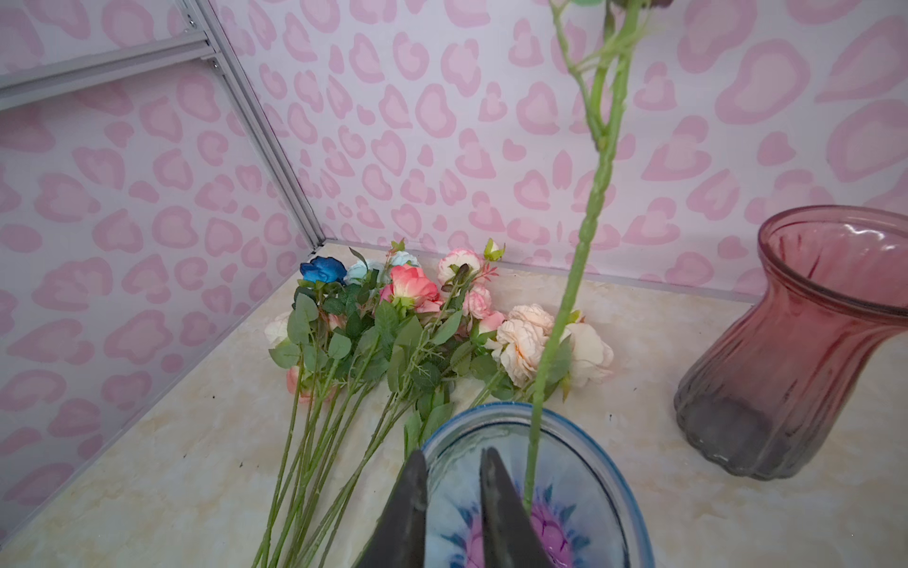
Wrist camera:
<question>Would cropping away the right half of this picture keep the vase near <761, 397> in view?</question>
<answer>no</answer>
<question>Starting a slow downward pan at the top of the picture, which would a viewer see before the other: the vase near <761, 397> or the pink bloom near <477, 302>?</question>
<answer>the pink bloom</answer>
<question>From the camera's view, can you rule out the vase near <761, 397> being to the right of the pink bloom near <477, 302>?</question>
<answer>no</answer>
